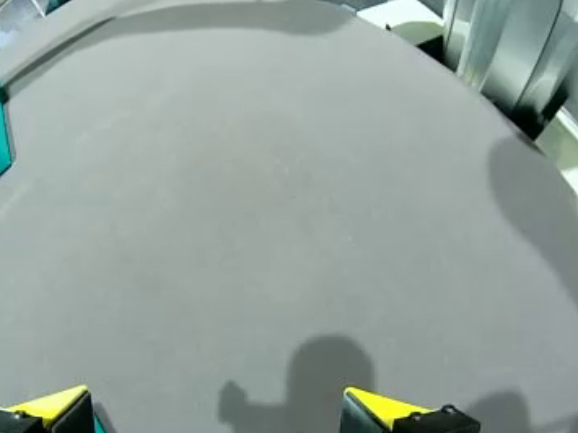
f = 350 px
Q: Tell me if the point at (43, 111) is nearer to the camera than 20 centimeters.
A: No.
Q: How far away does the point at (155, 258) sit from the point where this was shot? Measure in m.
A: About 0.319 meters.
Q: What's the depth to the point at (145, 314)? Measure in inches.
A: About 11.5 inches.
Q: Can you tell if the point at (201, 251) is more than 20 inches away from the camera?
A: No.
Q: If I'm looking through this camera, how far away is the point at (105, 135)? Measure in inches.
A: About 16.1 inches.
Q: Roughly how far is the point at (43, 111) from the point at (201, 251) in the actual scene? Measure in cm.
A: About 41.3 centimeters.
